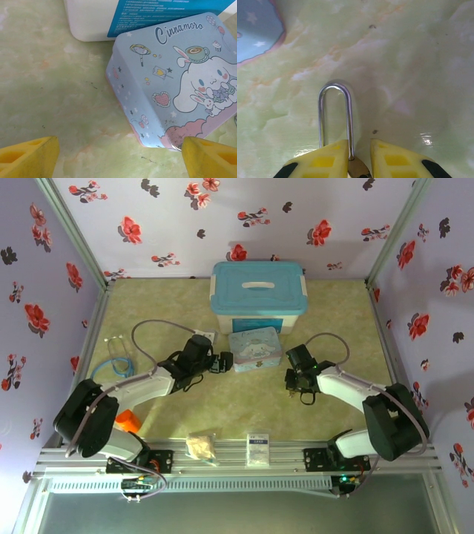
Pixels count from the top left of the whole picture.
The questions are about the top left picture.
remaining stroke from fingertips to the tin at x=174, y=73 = 7 cm
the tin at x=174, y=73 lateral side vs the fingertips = Right
